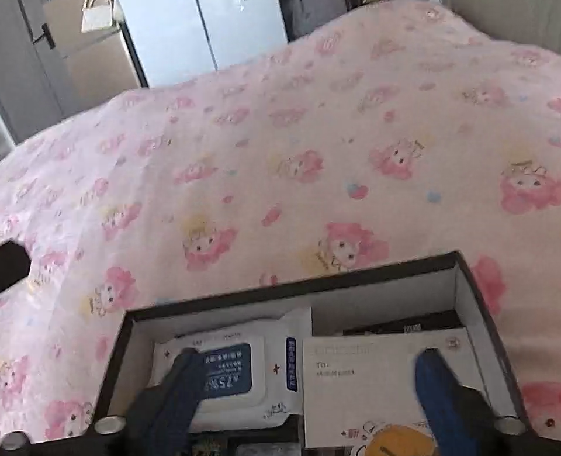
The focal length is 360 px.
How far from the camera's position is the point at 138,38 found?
1.61 meters

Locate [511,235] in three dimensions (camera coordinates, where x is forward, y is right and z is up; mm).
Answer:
(306, 229, -4)

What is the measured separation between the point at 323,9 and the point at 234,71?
0.90 meters

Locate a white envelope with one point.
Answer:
(373,373)

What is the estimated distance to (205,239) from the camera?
0.50m

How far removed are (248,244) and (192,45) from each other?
1.60m

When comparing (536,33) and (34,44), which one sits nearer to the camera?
(536,33)

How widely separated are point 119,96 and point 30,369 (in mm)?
886

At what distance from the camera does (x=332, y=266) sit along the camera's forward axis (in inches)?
15.86

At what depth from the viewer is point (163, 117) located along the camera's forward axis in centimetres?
85.3

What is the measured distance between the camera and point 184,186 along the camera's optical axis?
2.015 feet

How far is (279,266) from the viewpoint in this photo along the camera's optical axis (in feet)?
1.39

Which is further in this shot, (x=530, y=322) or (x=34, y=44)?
(x=34, y=44)

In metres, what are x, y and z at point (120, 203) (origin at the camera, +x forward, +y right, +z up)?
(0.611, -0.292, 0.048)

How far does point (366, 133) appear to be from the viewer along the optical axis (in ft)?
1.83

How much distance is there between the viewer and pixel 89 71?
175.4cm

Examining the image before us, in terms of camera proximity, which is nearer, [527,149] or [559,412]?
[559,412]

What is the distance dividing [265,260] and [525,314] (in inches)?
11.66

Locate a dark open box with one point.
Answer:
(484, 303)
